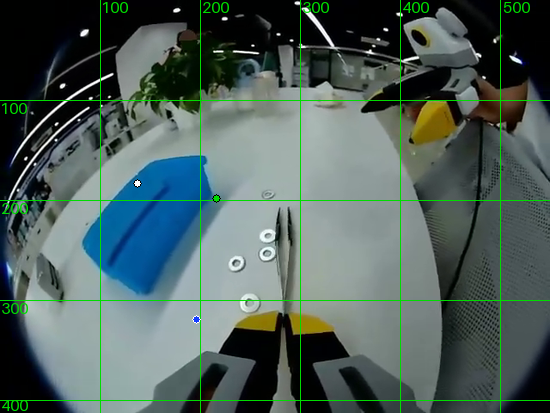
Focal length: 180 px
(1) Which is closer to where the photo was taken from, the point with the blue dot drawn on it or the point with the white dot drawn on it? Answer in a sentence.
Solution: It looks like the point with the blue dot drawn on it is nearer.
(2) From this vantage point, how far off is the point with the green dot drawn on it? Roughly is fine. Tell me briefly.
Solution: 9 in.
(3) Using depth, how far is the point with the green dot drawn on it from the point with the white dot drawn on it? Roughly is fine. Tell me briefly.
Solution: 5 in or so.
